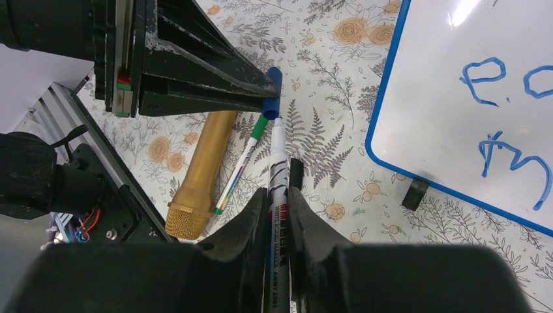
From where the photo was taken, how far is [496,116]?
0.630 feet

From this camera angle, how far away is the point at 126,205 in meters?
0.39

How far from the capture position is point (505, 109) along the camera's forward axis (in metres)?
0.19

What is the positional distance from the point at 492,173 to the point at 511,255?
0.247 feet

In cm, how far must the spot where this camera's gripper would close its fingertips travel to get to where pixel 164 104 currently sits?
8.7

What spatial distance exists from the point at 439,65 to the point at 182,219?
27.5cm

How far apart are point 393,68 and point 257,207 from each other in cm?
16.8

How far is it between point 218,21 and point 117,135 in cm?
24.1

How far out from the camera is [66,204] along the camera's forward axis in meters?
0.36

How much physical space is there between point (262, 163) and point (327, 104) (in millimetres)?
103

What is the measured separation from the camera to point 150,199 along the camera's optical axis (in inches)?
15.10

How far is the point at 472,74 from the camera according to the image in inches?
7.44

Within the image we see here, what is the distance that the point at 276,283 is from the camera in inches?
3.99

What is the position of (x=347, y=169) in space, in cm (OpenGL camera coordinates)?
(7.2, -1.1, -29.6)

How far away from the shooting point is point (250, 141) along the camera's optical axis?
0.34 m

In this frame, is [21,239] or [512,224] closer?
[512,224]

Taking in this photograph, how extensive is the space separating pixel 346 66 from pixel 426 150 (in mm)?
149

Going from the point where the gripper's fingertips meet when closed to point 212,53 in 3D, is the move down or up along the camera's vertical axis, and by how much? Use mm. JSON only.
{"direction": "up", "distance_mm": 82}

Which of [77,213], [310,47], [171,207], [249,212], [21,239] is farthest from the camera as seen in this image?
[21,239]

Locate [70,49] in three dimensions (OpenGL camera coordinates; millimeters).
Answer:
(-111, 58, -147)

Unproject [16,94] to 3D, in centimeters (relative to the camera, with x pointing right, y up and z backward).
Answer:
(-50.9, 12.7, -54.1)

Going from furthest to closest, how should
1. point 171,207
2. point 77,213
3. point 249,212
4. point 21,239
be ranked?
point 21,239, point 77,213, point 171,207, point 249,212

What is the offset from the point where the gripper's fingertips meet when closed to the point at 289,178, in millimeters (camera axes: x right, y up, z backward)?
(12, -3, -158)

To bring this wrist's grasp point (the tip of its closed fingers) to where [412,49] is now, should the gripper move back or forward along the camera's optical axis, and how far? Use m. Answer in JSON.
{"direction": "forward", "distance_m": 0.054}

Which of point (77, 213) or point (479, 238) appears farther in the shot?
point (77, 213)

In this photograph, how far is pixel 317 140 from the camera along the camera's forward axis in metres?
0.32

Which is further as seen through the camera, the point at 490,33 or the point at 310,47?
the point at 310,47
